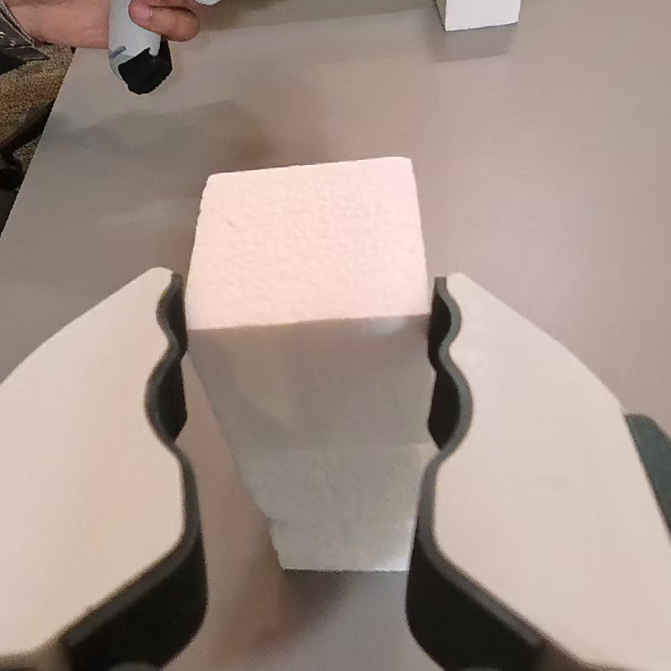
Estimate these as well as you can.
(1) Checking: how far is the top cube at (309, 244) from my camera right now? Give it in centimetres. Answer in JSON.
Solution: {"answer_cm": 14.2}
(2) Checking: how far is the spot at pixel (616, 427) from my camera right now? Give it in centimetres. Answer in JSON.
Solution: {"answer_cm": 9.3}
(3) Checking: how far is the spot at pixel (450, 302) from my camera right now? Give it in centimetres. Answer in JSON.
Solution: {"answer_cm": 12.0}
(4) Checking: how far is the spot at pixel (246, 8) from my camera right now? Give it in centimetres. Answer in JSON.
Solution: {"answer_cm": 48.6}
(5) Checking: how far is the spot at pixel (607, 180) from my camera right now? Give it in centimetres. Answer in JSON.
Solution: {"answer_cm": 35.6}
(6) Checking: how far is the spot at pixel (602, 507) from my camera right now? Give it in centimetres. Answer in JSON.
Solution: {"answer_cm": 8.1}
